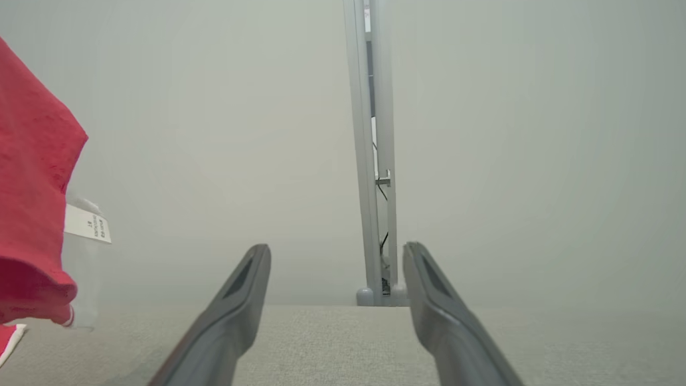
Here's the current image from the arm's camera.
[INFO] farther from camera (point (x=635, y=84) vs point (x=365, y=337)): Point (x=635, y=84).
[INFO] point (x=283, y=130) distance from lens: 66 cm.
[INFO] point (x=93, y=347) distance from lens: 37 cm.
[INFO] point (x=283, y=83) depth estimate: 64 cm.
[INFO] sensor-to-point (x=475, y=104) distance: 61 cm.
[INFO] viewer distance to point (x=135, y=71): 66 cm.
